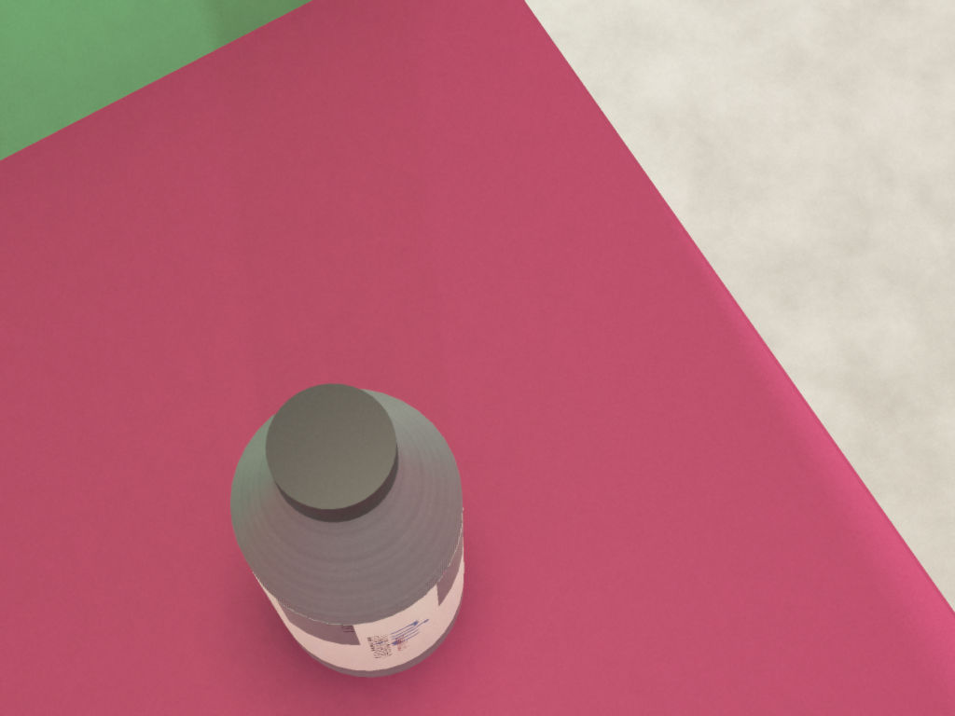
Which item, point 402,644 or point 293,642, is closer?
point 402,644

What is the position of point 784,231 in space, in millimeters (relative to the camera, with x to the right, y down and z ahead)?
(233, -96, 1223)

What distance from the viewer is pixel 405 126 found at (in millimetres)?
577

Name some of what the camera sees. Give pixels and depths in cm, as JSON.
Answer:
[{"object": "bottle", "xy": [353, 528], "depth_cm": 38.5}]

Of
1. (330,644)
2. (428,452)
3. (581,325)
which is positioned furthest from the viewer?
(581,325)

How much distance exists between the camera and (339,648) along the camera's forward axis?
0.460m

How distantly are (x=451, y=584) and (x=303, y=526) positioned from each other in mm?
79

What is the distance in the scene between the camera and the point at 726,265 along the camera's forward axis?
1.214 m

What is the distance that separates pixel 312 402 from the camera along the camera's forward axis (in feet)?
1.225

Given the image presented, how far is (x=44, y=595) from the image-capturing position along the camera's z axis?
52.1cm

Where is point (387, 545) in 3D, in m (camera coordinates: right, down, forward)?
(-0.022, 0.046, 0.394)

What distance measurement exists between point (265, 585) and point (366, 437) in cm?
6.5

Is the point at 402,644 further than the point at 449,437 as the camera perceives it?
No

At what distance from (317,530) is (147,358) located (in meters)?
0.182

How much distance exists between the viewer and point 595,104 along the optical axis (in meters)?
0.581

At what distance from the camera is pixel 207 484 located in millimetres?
533

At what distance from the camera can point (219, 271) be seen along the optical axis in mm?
558

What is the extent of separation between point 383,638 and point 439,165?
0.192m
